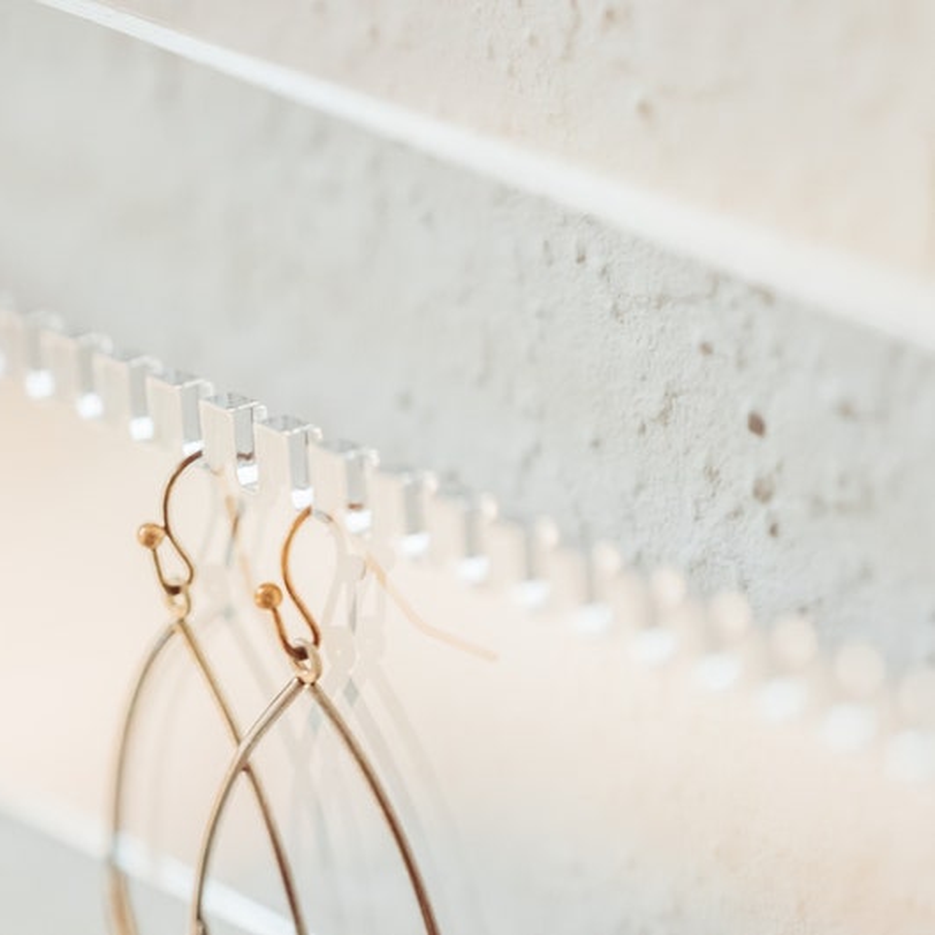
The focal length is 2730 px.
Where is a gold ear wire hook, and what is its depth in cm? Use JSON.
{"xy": [274, 600], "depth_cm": 29.7}
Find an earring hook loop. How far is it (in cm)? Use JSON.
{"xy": [168, 534], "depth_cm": 31.1}
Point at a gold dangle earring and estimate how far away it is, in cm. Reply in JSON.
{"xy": [216, 693], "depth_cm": 31.4}
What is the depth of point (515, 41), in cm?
27.8
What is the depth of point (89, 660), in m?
0.352
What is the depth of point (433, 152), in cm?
28.9
